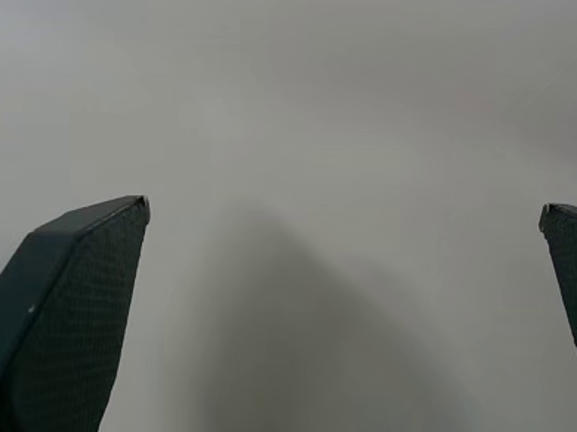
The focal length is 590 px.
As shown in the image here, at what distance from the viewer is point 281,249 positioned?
0.137m

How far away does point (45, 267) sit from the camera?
6.9cm

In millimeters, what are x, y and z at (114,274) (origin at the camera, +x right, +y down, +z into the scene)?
(-25, 8, 86)

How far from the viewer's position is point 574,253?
0.091 metres

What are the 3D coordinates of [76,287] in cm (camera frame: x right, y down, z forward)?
(-2.5, 0.9, 7.2)

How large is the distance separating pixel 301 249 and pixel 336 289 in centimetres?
1.3

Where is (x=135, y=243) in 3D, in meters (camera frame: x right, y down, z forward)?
(-0.025, 0.004, 0.096)

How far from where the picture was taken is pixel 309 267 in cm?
13.5

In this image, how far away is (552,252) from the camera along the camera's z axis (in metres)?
0.100

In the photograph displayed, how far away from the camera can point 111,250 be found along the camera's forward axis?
84mm

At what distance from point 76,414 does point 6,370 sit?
0.016 m

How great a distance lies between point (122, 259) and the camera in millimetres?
89

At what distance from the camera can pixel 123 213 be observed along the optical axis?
90 millimetres

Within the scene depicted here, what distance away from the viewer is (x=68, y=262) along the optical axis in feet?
0.230
